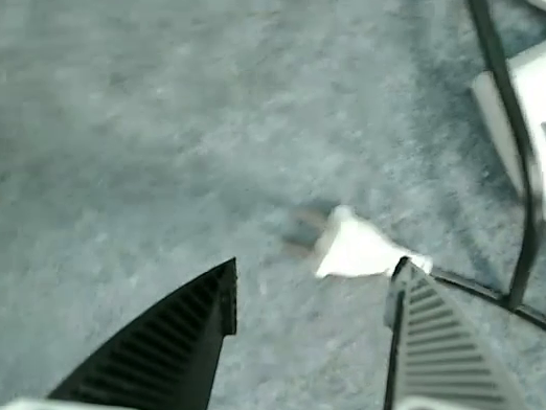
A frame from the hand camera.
### In terms of distance from the camera, by what margin does the spot at <20, 320> exceed the spot at <403, 387>? I need it in cm. Digits only.
9.9

### what's the real distance the spot at <403, 387> to the carpet at <81, 111>
I need it in cm. Digits only.
12.4

### How far into the scene is the plug at <351, 250>, counting from the camera? I need it in cm. Digits only.
15.4

### is the carpet at <81, 111> closer than 9 centimeters to the camera
(Y/N)
N.

### which one closer to camera, the spot at <87, 51> or the spot at <140, 343>?
spot at <140, 343>

### The spot at <101, 120> — depth? I need it in cm. Digits only.
15.2

### How far would I have to move to get from the spot at <140, 343> to the plug at <351, 250> in a straight line? I need it in cm. Digits only.
8.0

### For this image, is the spot at <244, 190> less than 27 centimeters away from the camera? (Y/N)
Y.

